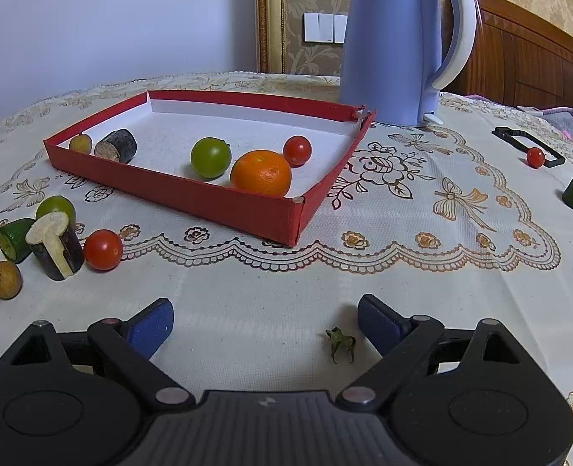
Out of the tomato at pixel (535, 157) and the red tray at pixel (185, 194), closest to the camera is the red tray.
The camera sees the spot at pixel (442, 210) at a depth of 23.4 centimetres.
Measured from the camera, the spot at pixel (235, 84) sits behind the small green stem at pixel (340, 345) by 39.1 centimetres.
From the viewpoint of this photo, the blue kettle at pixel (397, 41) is 32.1 centimetres away.
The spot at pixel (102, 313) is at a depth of 15.2 centimetres.
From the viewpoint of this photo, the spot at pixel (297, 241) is 20.0 centimetres away.
